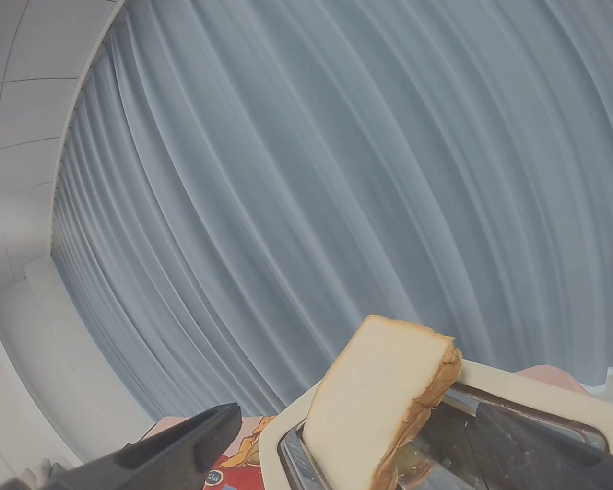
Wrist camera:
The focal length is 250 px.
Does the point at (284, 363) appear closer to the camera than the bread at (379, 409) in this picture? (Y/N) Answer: N.
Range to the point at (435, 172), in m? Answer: 0.598 m.
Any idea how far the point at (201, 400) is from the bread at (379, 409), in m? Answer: 2.106 m.
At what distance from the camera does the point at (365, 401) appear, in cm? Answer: 9.4 cm.
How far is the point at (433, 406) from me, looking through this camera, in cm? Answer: 7.7 cm.
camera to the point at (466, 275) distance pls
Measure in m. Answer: 0.605 m.
